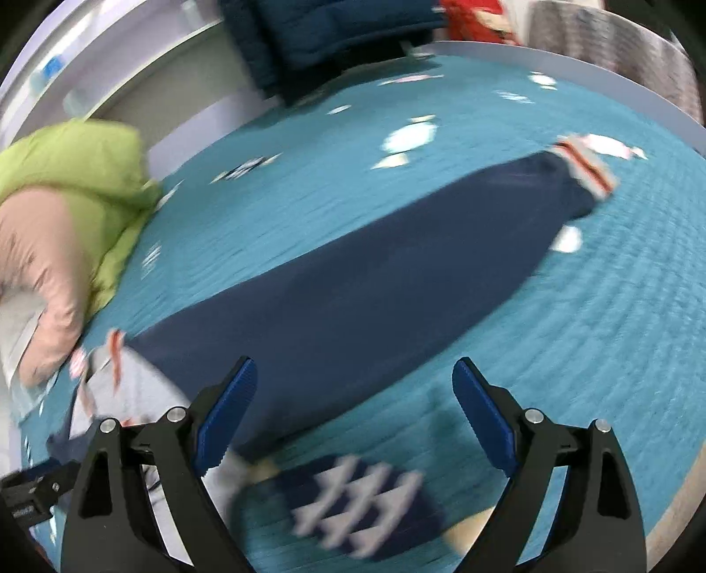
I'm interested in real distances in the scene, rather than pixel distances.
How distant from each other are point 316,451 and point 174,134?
1.003 m

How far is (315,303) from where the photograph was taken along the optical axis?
199 millimetres

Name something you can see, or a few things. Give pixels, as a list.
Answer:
- dark blue padded garment (335, 39)

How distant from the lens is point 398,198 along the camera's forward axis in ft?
0.860

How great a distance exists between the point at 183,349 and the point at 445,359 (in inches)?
8.64

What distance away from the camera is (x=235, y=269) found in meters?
0.280

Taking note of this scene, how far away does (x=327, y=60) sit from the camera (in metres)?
0.503

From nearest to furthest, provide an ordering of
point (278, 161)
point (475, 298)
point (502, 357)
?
point (502, 357) < point (475, 298) < point (278, 161)

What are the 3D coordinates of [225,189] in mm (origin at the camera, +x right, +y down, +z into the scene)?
(-234, -179, 439)

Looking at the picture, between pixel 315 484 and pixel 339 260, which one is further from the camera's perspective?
pixel 339 260

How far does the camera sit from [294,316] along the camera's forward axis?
19.8 centimetres

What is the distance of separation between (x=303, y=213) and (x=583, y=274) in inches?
11.18

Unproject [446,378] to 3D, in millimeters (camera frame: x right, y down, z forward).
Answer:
(55, 54, 148)

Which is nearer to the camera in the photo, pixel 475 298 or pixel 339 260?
pixel 475 298

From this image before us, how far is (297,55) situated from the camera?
435 mm

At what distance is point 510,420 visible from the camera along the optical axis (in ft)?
0.219

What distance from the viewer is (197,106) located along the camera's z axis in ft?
2.135

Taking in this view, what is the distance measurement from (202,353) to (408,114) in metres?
0.467
